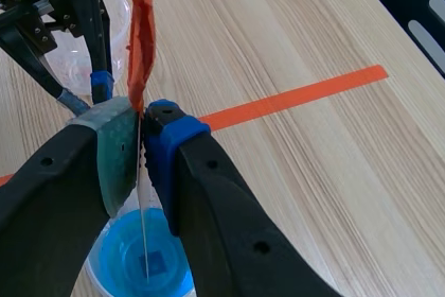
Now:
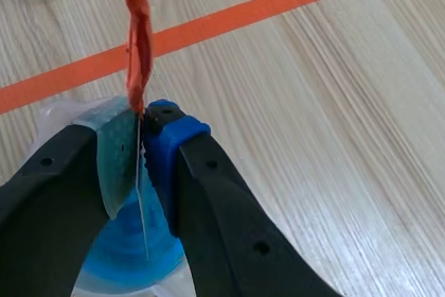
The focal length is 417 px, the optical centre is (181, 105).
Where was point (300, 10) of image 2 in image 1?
[275, 114]
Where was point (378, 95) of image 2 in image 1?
[330, 182]
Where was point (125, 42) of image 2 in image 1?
hidden
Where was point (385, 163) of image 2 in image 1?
[334, 233]
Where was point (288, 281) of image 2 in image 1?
on the gripper
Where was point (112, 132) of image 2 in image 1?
on the gripper
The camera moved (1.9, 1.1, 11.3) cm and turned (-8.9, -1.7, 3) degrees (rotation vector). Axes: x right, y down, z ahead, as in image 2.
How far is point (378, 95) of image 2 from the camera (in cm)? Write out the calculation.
Match in image 1: (330, 182)
Lens distortion: small
Without the rotation = (330, 182) rotated by (8.9, 1.7, -3) degrees = (344, 109)
Parallax in x = 344 - 378 = -34 px
Pixels from centre = 344 - 181 = 163 px
Depth = (focal length × move right - pixels from centre × move ahead) / parallax = (417 × 1.9 - 163 × 11.3) / (-34) = (792.3 - 1841.9) / (-34) = -1049.6 / (-34) = 30.9 cm
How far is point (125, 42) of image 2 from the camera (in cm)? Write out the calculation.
Match in image 1: hidden, so can't triangulate
Depth by eye ≈ 31.6 cm
